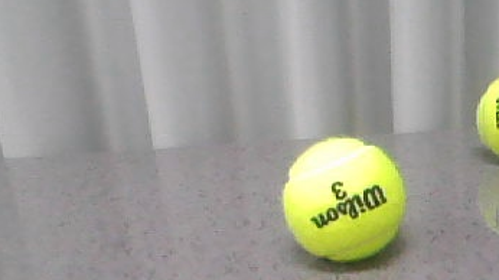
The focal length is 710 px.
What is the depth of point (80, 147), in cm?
67.3
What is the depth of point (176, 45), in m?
0.634
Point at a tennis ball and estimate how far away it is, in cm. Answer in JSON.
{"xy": [343, 199], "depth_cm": 36.3}
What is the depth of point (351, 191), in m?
0.363
